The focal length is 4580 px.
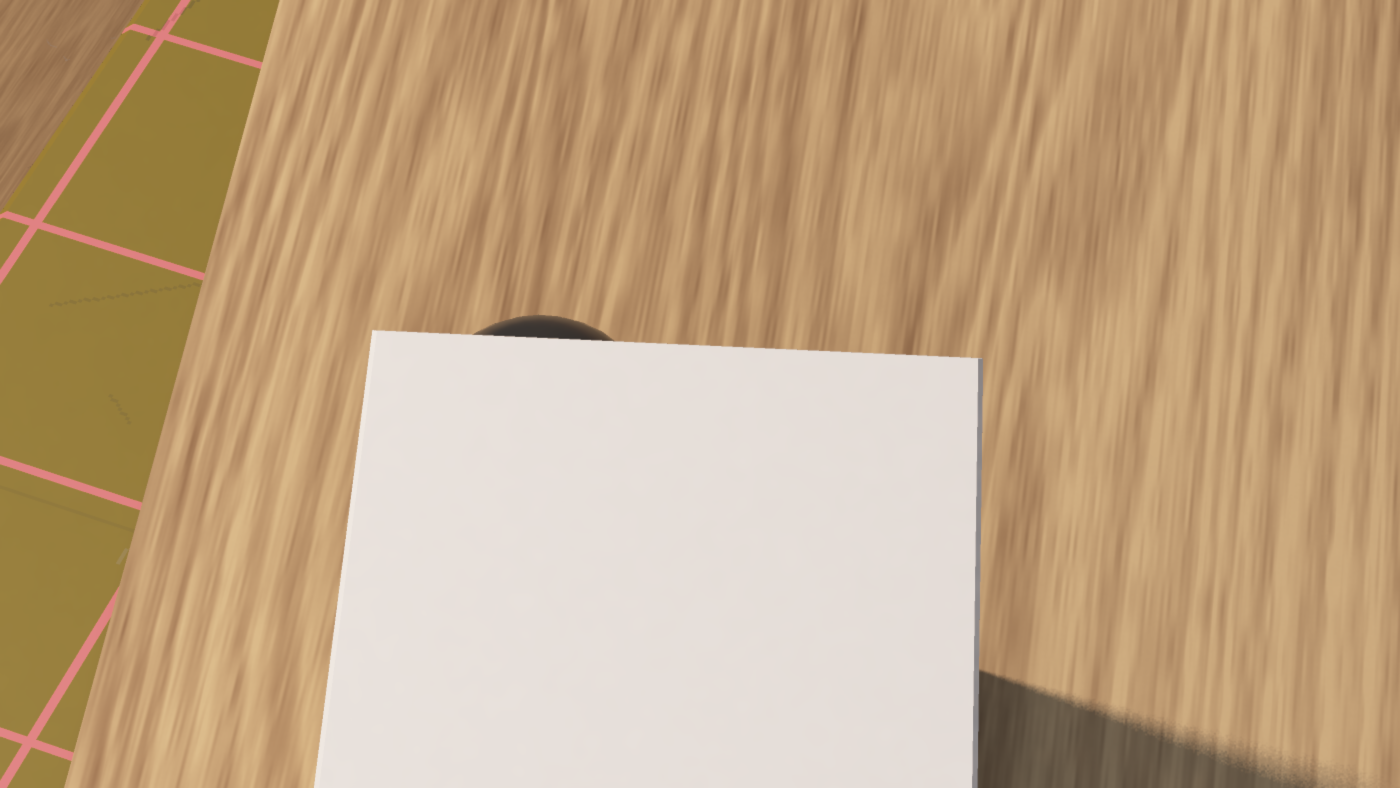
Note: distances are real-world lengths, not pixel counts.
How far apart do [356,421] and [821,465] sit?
5.12 inches

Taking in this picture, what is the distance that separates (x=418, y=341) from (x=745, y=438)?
0.053m

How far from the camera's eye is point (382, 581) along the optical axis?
663 mm

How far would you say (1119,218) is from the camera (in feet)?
2.675

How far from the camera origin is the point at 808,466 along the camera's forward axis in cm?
67.8

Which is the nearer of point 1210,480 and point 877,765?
point 877,765

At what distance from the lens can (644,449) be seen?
2.229 ft

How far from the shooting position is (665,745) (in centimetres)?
64.5

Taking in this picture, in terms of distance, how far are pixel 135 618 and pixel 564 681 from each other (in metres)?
0.127

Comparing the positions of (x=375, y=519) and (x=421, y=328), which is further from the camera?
(x=421, y=328)

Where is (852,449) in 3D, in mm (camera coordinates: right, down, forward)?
(23, 8, 680)

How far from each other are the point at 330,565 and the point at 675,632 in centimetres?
12.0

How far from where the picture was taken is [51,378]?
2.590 ft

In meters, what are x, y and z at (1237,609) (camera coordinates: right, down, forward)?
(0.089, 0.036, 0.759)

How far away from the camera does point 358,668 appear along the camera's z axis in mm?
653

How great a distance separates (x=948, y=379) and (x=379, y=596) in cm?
9.4

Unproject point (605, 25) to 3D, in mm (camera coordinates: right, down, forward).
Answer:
(-17, -68, 845)

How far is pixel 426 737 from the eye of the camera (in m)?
0.645

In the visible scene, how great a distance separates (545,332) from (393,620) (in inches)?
3.87

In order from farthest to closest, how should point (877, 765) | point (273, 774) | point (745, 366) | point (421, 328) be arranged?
1. point (421, 328)
2. point (273, 774)
3. point (745, 366)
4. point (877, 765)

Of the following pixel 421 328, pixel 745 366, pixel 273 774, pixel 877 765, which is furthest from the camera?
pixel 421 328

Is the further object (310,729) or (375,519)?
(310,729)

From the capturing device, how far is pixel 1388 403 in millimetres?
788
